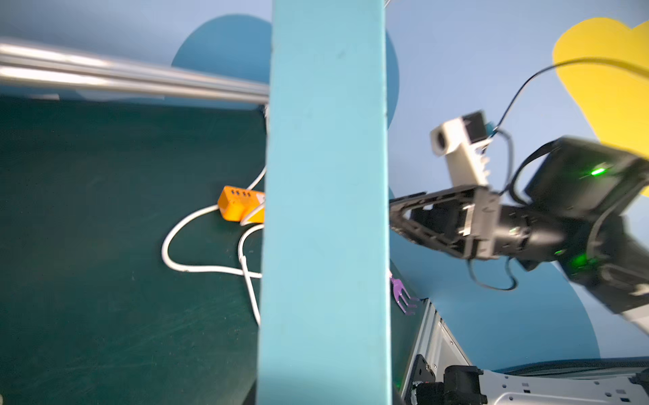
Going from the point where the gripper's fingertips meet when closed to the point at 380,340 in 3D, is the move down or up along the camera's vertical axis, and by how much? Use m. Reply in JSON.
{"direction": "up", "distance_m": 0.020}

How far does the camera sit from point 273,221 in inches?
2.50

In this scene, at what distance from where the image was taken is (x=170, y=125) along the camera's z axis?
396 mm

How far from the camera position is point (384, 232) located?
2.44 inches

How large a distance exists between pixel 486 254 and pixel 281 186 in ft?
0.714

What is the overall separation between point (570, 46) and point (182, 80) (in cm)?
69.2

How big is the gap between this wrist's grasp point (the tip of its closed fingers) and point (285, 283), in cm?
4.7

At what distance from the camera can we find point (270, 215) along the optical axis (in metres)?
0.064

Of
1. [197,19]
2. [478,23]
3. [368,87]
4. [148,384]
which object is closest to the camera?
[368,87]

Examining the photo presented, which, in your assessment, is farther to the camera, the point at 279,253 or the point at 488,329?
the point at 488,329

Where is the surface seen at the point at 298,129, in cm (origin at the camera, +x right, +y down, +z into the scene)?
(-0.6, -2.3, 6.3)

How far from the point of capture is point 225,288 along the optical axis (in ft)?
1.117

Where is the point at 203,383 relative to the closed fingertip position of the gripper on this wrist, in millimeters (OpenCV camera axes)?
(-142, 138, 181)

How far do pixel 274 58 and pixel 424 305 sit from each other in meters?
0.762

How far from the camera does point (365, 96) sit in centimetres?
6.2

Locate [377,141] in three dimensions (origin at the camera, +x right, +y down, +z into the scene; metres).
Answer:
(0.015, -0.019, 0.061)

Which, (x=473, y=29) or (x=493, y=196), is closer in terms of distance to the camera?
(x=493, y=196)

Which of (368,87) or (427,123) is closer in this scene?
(368,87)

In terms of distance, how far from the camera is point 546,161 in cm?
22.6

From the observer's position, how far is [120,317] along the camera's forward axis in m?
0.254

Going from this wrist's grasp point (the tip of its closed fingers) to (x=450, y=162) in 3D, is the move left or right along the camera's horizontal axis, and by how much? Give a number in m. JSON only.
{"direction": "right", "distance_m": 0.145}

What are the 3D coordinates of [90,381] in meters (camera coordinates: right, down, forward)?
(-0.225, 0.149, 0.221)

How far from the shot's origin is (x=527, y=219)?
22.2 centimetres

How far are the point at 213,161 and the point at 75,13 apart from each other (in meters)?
0.221

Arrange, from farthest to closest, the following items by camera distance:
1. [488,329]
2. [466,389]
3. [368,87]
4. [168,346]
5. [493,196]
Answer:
[488,329]
[466,389]
[168,346]
[493,196]
[368,87]

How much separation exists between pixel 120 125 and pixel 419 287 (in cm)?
79.6

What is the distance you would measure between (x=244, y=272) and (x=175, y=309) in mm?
102
